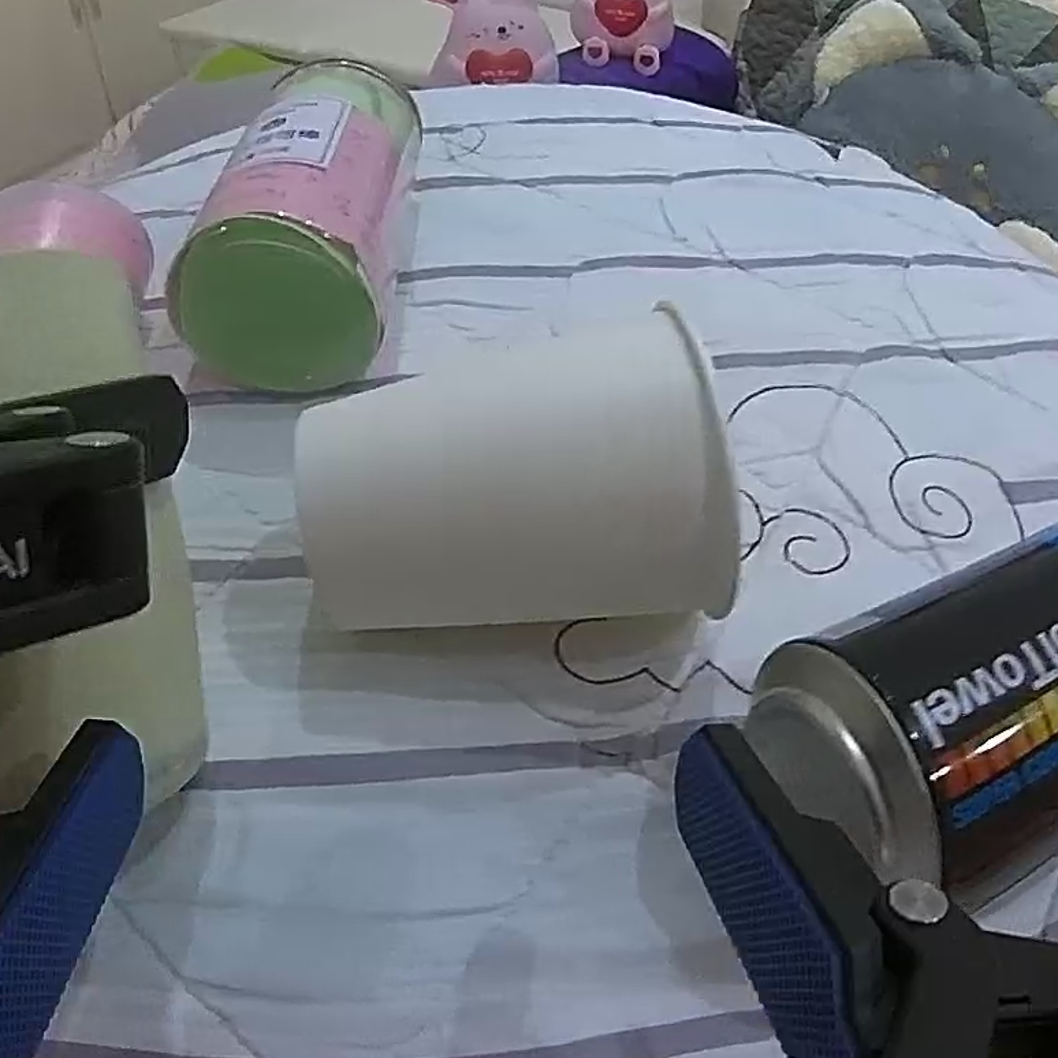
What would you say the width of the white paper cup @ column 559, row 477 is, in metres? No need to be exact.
0.06 m
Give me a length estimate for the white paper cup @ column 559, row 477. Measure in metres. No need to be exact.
0.09 m
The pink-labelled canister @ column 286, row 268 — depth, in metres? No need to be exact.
0.23 m
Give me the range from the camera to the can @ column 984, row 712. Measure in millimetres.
111 mm
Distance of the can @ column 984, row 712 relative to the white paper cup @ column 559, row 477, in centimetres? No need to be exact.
9 cm
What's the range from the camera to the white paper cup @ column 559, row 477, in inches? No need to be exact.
6 in
